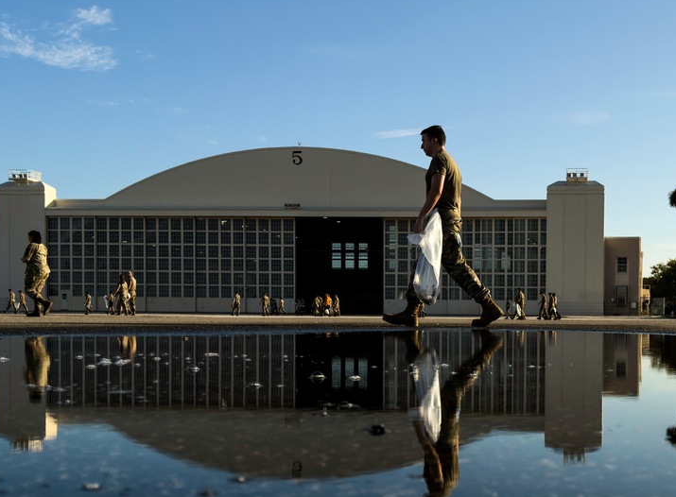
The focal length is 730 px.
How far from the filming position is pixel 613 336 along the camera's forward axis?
1232cm

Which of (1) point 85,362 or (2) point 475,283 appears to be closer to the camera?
(1) point 85,362

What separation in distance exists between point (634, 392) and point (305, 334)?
24.3 feet

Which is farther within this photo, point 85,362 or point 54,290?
point 54,290

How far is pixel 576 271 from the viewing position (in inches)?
1840

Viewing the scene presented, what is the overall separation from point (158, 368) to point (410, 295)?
5766mm

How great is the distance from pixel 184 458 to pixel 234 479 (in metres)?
0.39

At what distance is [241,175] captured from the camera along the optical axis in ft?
165

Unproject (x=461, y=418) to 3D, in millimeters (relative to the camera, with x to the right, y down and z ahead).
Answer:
(614, 841, 3603)

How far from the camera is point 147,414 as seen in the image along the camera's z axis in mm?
3747

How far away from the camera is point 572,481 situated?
2365mm

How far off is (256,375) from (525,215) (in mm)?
44020

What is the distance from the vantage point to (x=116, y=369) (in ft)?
19.7

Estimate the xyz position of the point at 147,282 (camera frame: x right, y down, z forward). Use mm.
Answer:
(-12504, 2200, 49146)

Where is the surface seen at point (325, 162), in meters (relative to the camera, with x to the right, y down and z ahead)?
(-0.81, -5.81, 49.75)

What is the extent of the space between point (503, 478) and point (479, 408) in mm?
1541

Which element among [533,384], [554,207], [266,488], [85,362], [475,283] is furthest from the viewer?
[554,207]

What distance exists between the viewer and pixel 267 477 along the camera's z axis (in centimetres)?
243

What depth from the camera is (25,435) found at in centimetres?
321

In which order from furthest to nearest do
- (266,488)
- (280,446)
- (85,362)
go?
1. (85,362)
2. (280,446)
3. (266,488)

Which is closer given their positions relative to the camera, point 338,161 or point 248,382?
point 248,382

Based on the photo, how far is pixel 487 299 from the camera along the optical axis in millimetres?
11470

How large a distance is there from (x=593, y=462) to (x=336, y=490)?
1019 millimetres
